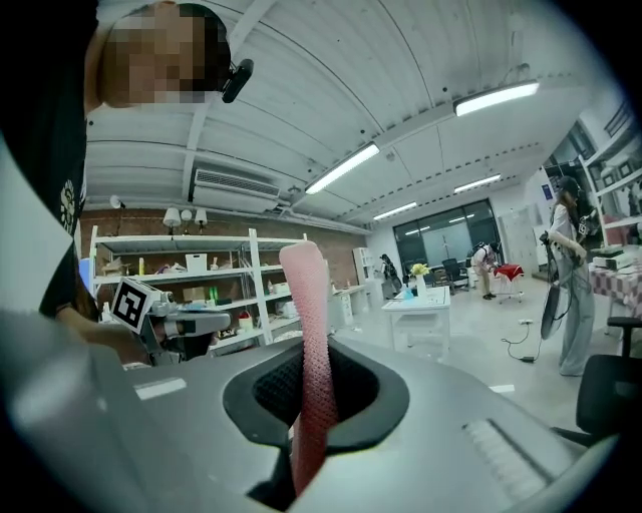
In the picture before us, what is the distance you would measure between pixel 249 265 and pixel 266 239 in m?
0.528

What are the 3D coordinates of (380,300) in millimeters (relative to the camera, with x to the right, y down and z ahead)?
(1860, 1270, 4469)

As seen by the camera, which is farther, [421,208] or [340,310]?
[421,208]

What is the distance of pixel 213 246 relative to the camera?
1929 mm

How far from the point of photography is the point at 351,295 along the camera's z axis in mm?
3915

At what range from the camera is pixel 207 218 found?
2149 mm

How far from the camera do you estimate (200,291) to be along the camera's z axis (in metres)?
1.605

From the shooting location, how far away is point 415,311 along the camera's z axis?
1.132 meters

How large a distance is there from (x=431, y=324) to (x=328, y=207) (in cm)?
333.7

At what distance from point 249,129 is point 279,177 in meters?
0.992

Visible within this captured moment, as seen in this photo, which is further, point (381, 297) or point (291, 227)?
point (381, 297)

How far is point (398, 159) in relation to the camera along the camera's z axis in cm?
215.6

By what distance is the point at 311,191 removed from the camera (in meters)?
2.215

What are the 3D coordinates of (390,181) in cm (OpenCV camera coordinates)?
(148.4, -166.5, 285.8)

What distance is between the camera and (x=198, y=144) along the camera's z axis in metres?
1.224

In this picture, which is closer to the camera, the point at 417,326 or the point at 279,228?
the point at 417,326

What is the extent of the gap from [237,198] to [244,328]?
190.9 cm
